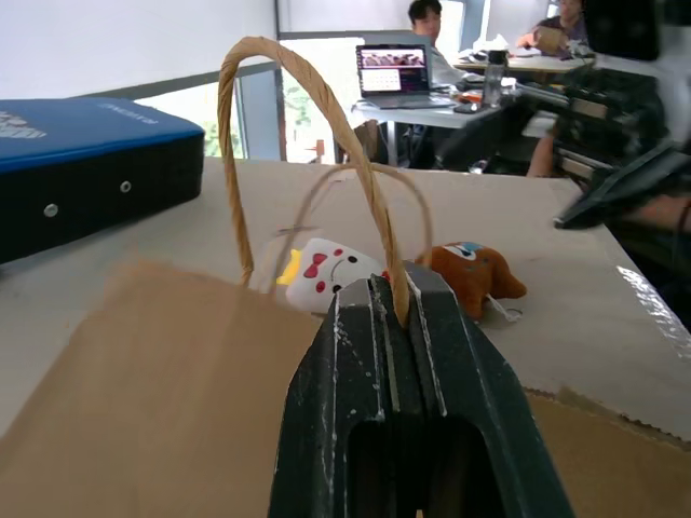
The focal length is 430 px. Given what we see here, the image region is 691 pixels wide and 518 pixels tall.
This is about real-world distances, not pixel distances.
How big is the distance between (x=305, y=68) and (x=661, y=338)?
1.293 ft

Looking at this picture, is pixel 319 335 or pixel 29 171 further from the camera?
pixel 29 171

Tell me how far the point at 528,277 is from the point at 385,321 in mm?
399

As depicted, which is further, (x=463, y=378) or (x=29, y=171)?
(x=29, y=171)

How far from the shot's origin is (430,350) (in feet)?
0.21

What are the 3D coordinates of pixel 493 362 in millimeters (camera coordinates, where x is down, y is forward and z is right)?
(15, 64, 22)

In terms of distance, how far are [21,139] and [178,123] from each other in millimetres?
197

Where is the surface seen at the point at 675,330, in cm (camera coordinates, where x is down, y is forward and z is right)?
(5.9, 35.9, 27.9)

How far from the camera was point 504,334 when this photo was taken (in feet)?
1.17

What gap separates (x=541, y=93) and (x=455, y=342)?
0.23 meters

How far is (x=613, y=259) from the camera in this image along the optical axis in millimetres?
464

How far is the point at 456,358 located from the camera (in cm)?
6.2

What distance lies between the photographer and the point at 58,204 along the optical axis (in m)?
0.42

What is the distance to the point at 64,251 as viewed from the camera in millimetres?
469

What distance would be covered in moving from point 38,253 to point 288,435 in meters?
0.47

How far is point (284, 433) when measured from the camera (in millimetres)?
58

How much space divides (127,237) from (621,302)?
52.6 cm

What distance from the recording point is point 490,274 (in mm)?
368

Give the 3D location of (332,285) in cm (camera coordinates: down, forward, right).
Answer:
(2.1, 36.0, -1.2)

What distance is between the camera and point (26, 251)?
412 mm
